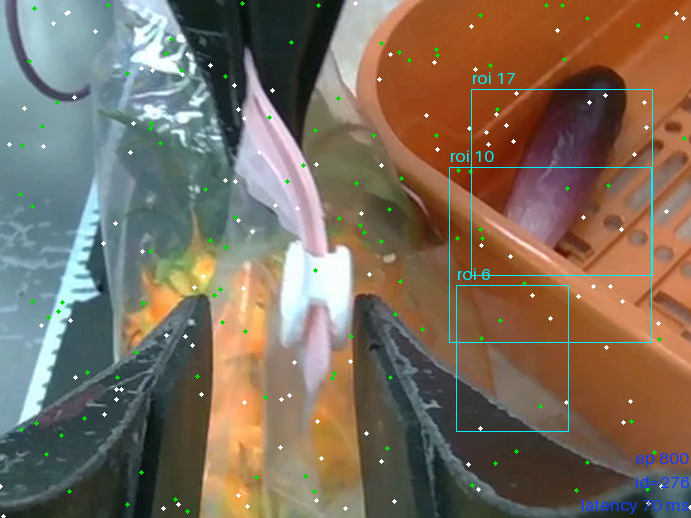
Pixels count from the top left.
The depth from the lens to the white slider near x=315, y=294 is 13 cm.
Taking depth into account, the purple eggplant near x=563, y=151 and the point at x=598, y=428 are 14 cm apart.
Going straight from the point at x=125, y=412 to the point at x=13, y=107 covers 61 cm.
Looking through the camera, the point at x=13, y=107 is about 63 cm away.
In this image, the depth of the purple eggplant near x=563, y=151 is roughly 43 cm.
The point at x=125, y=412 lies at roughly 9 cm from the camera.
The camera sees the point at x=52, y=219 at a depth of 55 cm.
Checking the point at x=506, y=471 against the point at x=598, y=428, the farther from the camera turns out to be the point at x=598, y=428.
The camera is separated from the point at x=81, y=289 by 51 cm.
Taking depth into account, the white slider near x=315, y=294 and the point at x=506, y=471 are 6 cm apart.
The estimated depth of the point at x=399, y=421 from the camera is 9 cm.
